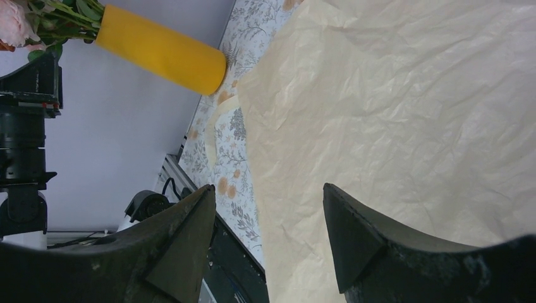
- depth at the yellow vase: 0.595 meters
- the yellow vase width (real): 0.103 meters
